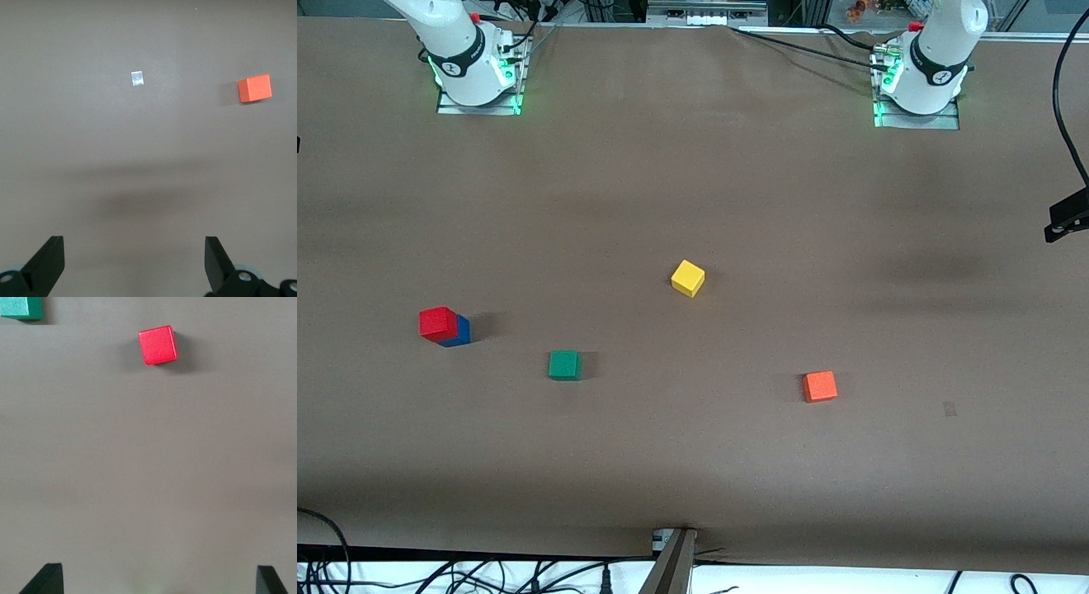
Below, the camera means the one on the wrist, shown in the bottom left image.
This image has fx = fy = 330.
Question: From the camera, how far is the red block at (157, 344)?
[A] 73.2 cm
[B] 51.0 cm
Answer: [B] 51.0 cm

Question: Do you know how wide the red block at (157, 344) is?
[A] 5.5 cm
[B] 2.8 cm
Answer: [A] 5.5 cm

